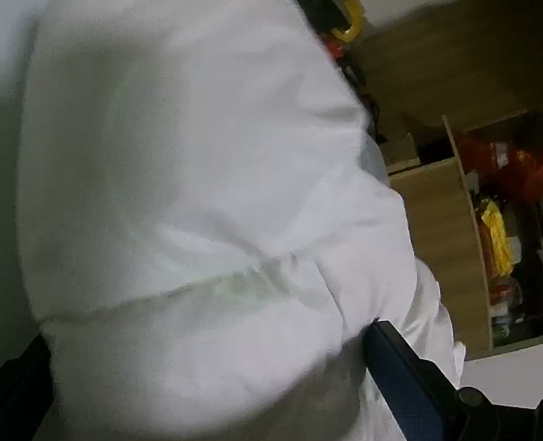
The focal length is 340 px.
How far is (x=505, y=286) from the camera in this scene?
1.43 m

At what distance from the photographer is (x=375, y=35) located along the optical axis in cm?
208.2

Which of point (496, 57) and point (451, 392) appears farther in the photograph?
point (496, 57)

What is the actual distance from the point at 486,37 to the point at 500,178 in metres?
0.96

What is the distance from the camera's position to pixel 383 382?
9.9cm

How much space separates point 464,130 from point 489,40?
0.69 meters

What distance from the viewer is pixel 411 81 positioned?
195.8 cm

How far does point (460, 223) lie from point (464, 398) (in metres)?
1.69

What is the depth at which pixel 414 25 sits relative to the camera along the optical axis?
1931 millimetres

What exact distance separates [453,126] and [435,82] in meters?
0.31

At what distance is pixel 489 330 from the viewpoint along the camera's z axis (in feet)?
4.52

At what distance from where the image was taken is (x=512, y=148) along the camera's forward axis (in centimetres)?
147.2

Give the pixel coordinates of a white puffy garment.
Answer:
(205, 161)

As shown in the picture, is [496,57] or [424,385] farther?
[496,57]

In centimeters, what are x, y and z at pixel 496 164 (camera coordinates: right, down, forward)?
(120.1, -29.1, 152.9)

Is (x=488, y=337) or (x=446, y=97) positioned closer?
(x=488, y=337)

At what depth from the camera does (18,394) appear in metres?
0.06

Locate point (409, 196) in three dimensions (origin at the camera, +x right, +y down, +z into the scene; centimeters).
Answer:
(70.2, -12.2, 165.3)
